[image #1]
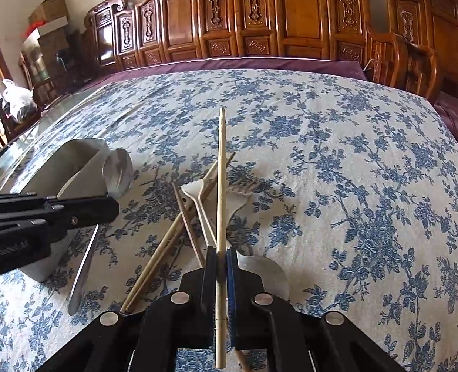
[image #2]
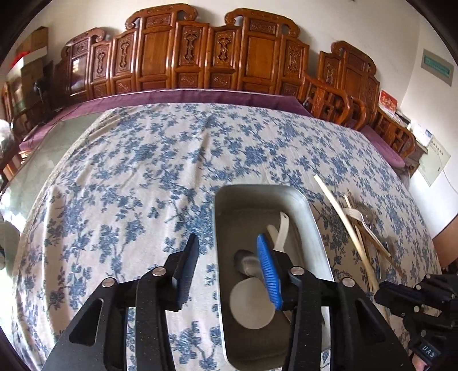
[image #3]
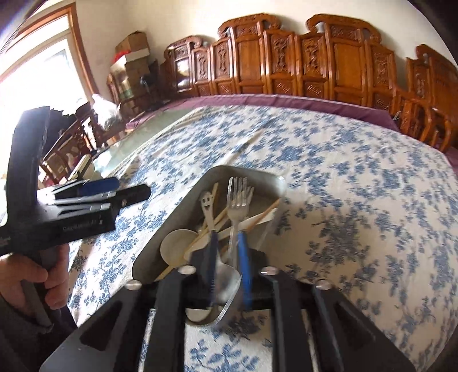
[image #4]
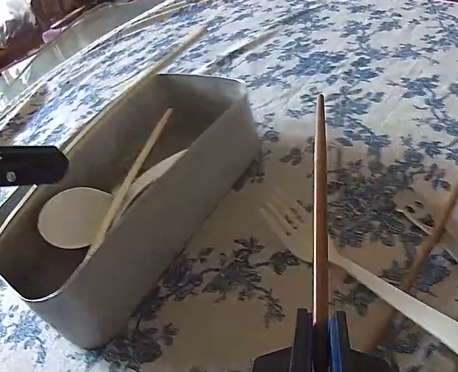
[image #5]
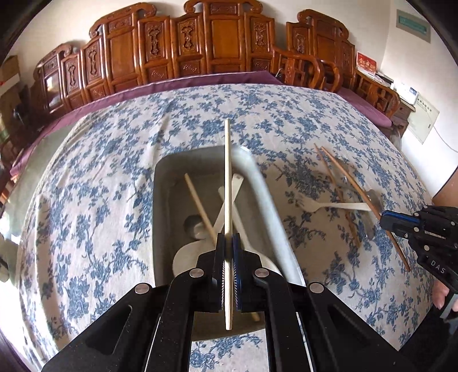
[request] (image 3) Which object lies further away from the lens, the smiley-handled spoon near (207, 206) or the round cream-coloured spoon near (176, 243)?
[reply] the smiley-handled spoon
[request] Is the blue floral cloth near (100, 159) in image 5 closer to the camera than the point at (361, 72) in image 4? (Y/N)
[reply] Y
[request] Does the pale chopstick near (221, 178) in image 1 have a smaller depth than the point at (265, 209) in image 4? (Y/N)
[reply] Y
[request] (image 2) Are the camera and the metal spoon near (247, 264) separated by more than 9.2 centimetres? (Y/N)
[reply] Y
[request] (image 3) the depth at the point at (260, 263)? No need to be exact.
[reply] 9 centimetres
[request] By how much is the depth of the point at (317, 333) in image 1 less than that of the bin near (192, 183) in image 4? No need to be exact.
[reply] 18 centimetres
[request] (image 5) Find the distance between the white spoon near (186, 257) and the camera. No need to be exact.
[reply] 16 centimetres
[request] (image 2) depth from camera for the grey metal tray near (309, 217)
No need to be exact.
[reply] 20 centimetres
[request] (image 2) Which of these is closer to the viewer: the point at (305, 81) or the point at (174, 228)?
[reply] the point at (174, 228)
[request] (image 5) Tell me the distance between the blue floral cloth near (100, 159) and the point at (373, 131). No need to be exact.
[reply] 76 centimetres
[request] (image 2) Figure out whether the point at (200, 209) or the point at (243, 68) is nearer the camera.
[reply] the point at (200, 209)
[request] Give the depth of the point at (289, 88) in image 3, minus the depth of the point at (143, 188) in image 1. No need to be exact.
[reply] 72 centimetres
